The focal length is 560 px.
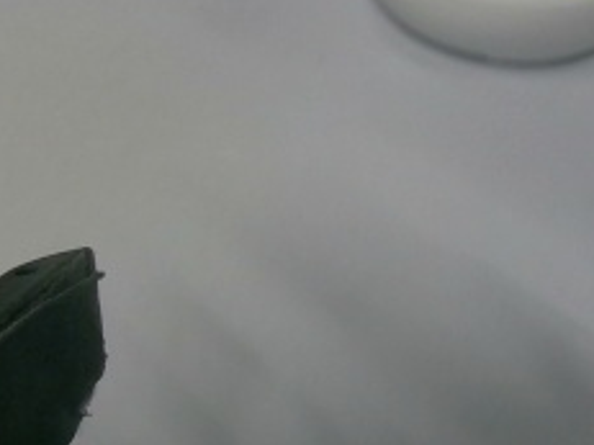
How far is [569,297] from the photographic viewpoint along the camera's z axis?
15.9 centimetres

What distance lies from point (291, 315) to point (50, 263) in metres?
0.087

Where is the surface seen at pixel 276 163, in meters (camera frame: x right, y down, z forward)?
(-0.007, -0.020, 0.194)

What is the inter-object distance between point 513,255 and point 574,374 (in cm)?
3.9

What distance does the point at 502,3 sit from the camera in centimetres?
19.8

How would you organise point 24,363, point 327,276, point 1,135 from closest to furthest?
point 24,363 → point 327,276 → point 1,135

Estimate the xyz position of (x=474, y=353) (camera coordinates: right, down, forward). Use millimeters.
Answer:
(49, 36, 150)

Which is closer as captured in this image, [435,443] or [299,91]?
[435,443]

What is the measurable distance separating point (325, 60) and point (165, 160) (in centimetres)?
7.7

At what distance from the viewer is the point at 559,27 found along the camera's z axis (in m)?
0.198

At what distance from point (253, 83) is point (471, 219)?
3.92 inches

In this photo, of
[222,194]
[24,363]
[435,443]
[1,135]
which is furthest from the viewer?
[1,135]

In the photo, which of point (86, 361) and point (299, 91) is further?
point (299, 91)

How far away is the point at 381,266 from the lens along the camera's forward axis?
0.168 metres

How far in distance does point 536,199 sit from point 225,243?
10.2 centimetres

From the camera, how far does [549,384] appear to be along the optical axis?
14.4 cm

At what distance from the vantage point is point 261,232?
0.580 ft

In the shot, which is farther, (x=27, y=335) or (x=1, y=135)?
(x=1, y=135)

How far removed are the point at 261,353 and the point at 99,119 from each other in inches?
4.44

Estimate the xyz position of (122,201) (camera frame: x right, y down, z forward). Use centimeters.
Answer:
(-5.7, -0.7, 18.6)

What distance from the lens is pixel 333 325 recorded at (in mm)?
157

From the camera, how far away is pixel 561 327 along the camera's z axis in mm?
153

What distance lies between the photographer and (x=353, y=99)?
21.2cm
